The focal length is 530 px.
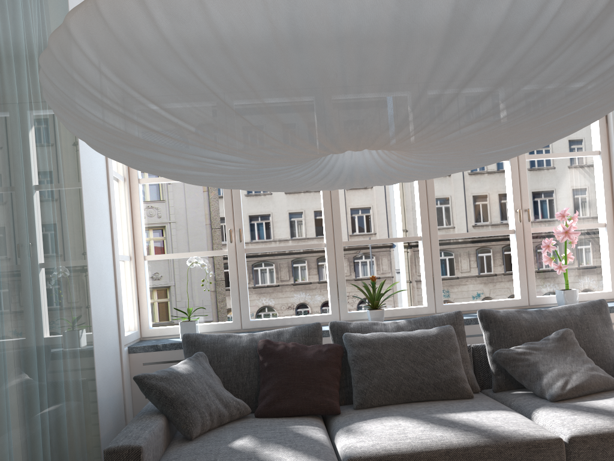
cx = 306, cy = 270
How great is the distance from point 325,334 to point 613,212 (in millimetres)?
2338

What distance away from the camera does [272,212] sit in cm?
5990

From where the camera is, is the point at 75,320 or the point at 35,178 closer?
the point at 35,178

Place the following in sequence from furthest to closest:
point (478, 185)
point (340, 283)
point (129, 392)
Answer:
point (478, 185)
point (340, 283)
point (129, 392)

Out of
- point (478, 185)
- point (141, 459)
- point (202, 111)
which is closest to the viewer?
point (202, 111)

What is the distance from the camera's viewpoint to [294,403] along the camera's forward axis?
109 inches

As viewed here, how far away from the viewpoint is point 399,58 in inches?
31.8

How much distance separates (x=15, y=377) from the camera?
1859 millimetres

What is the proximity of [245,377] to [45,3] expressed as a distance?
6.75ft

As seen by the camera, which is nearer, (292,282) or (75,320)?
(75,320)

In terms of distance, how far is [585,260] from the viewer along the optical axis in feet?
155

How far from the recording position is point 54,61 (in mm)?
954

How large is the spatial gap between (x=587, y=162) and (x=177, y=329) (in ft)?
170

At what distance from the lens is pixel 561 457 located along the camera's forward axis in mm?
2255

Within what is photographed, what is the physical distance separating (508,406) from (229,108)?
248 cm

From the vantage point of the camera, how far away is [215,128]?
39.9 inches

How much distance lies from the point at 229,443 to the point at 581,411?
1657mm

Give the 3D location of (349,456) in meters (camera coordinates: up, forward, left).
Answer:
(-0.78, 2.23, -0.18)

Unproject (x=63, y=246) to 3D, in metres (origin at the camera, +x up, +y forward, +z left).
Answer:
(0.11, 2.39, 1.10)

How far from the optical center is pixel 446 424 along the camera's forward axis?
2.46 metres

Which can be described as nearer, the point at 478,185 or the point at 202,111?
the point at 202,111

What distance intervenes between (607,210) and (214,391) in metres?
3.08

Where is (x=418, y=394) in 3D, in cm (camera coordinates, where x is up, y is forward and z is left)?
(-67, 285, -60)
